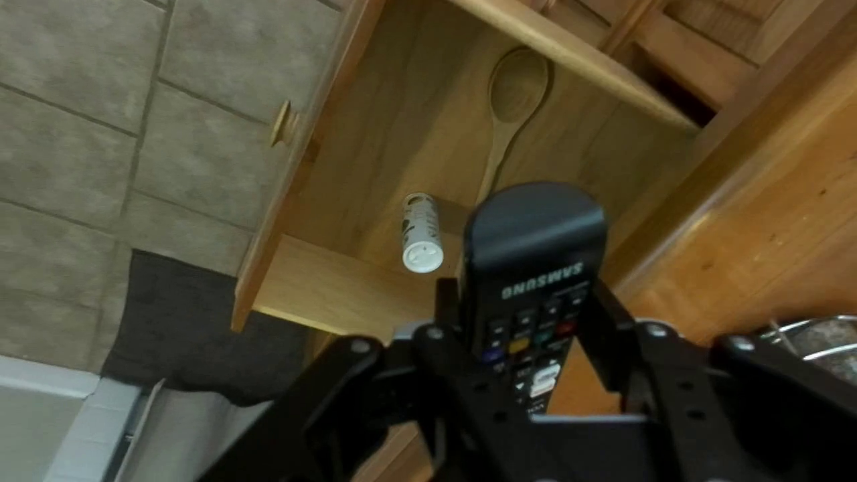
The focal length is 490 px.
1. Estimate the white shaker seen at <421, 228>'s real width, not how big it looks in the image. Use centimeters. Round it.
4 cm
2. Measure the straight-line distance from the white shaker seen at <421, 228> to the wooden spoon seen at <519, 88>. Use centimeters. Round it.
17 cm
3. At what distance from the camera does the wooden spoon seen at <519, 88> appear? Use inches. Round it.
19 in
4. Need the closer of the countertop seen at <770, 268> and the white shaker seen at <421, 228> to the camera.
the countertop
